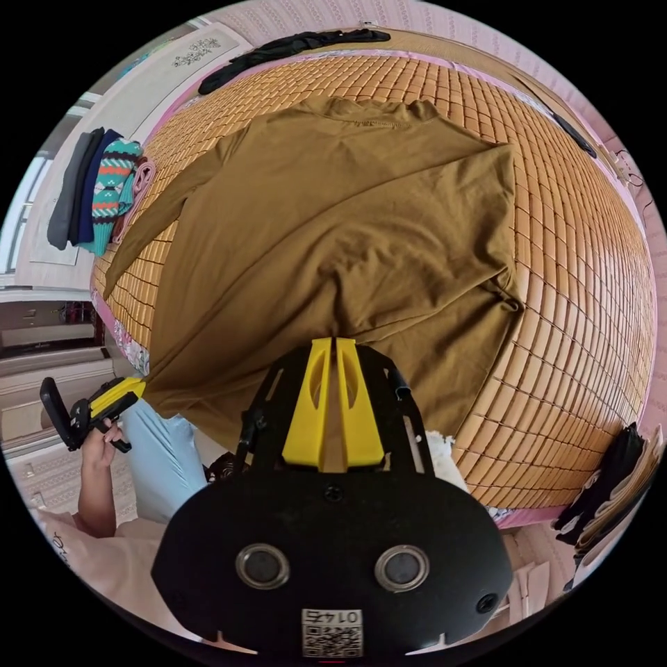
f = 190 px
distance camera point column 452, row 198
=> 14.8 cm or so.
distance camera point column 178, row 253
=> 22.4 cm or so.
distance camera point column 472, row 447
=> 16.7 cm or so.
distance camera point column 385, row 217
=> 16.7 cm or so.
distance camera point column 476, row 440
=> 16.5 cm or so.
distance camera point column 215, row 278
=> 21.3 cm or so.
